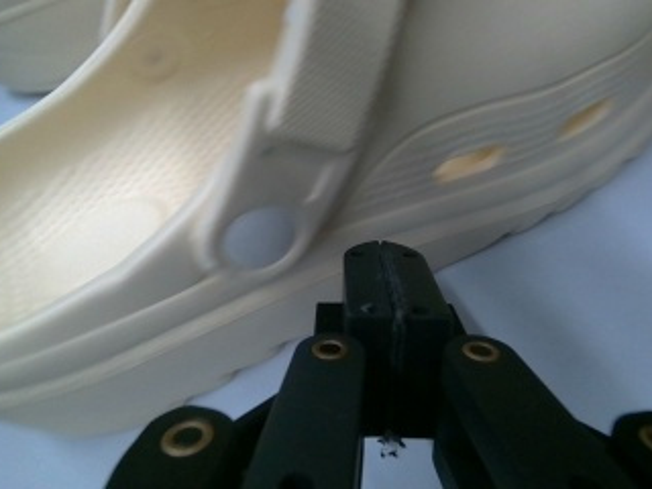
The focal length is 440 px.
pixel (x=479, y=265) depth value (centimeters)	14
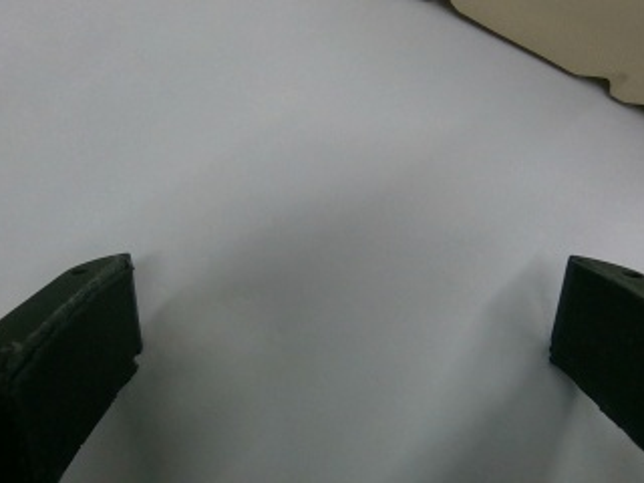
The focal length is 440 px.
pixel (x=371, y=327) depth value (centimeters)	12
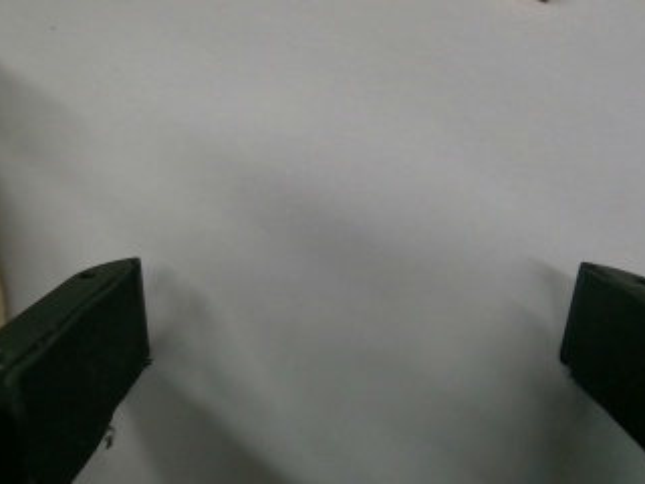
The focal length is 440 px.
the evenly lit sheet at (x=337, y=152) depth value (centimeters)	13
